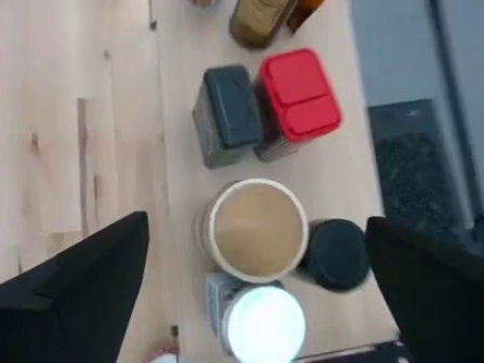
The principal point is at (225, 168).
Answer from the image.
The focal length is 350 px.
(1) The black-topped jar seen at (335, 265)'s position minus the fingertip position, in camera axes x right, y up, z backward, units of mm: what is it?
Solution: [55, -39, -102]
